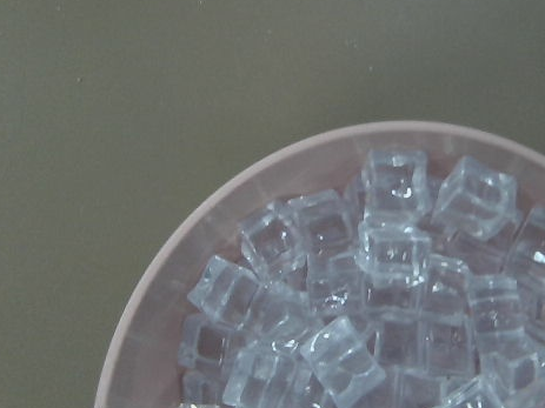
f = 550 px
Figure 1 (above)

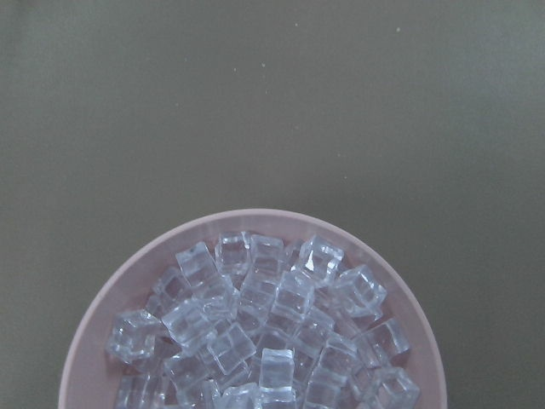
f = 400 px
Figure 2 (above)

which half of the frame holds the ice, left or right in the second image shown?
left
